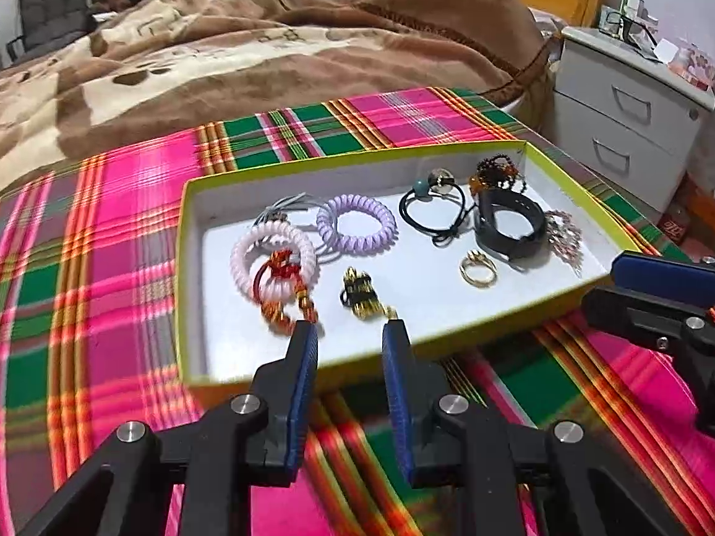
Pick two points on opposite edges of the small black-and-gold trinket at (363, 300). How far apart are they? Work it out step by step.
Actual size: about 3.0 cm
Endpoints: (344, 273), (375, 318)
Size in pixels = sqrt((375 - 344)^2 + (318 - 273)^2) = 55 px
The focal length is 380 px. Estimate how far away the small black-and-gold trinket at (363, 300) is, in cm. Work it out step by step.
Depth = focal length * actual size / size in pixels = 380 * 3.0 / 55 = 20.7 cm
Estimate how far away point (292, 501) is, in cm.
13.0
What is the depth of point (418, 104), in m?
0.426
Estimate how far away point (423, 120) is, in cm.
39.4
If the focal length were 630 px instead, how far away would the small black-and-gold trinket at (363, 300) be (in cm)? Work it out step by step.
Depth = focal length * actual size / size in pixels = 630 * 3.0 / 55 = 34.4 cm
